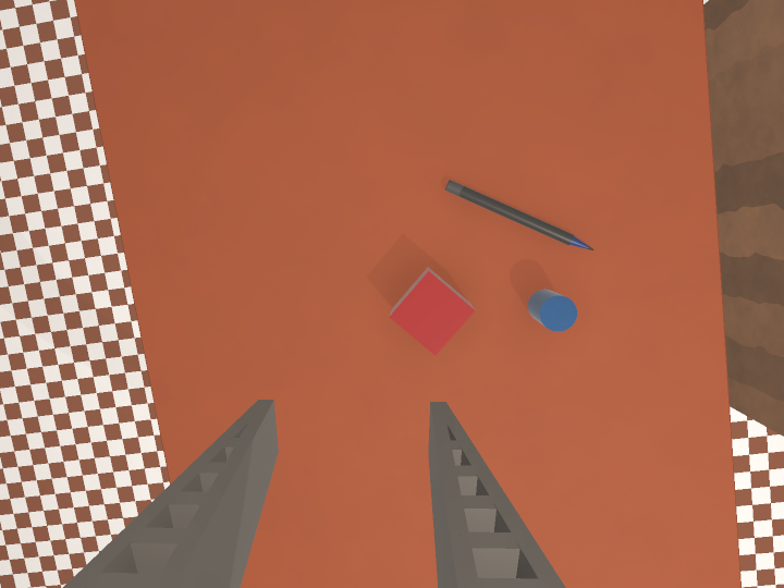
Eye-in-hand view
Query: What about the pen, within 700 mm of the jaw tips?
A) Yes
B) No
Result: A)
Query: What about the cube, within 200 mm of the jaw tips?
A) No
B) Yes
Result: A)
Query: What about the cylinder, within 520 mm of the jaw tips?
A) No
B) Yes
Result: B)
